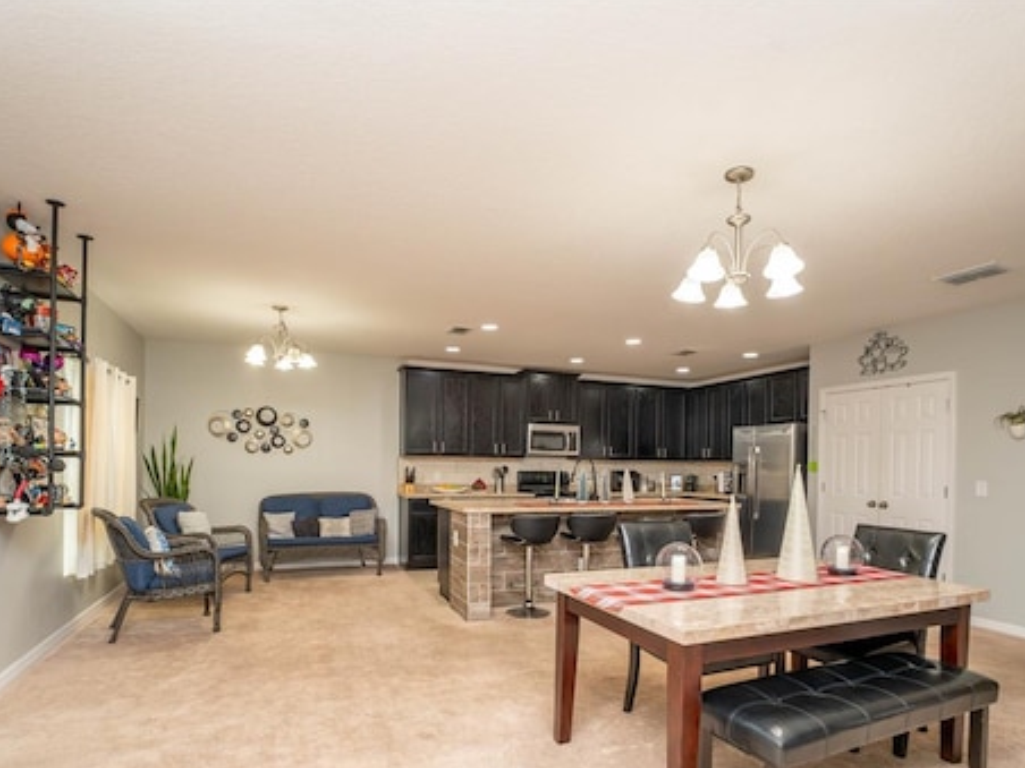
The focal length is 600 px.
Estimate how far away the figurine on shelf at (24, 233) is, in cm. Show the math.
Opposite edges: (5, 215), (47, 266)
True span ~ 31.8 cm
Span in pixels = sqrt((47 - 5)**2 + (266 - 215)**2) = 66 px
Depth = focal length * true span / span in pixels = 600 * 31.8 / 66 = 289.1 cm
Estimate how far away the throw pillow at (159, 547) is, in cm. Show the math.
Opposite edges: (148, 525), (170, 576)
True span ~ 38.6 cm
Span in pixels = sqrt((170 - 148)**2 + (576 - 525)**2) = 56 px
Depth = focal length * true span / span in pixels = 600 * 38.6 / 56 = 413.6 cm
